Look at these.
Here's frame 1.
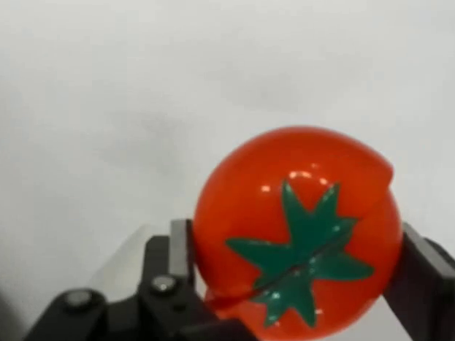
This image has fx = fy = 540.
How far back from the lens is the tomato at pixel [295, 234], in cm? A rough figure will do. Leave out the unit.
14
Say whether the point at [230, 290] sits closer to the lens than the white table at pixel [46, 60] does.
Yes
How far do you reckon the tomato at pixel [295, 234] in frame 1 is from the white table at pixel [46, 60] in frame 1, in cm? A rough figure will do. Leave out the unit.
15
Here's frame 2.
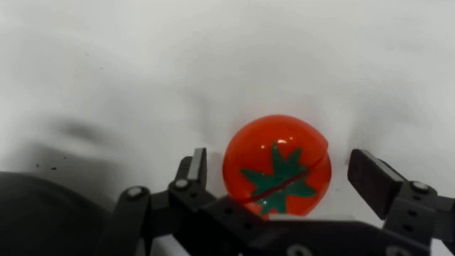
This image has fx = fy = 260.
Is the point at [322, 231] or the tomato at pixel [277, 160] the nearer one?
point at [322, 231]
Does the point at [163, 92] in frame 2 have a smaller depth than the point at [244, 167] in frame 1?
No
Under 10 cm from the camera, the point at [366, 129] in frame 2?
No
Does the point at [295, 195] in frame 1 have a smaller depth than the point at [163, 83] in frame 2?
Yes
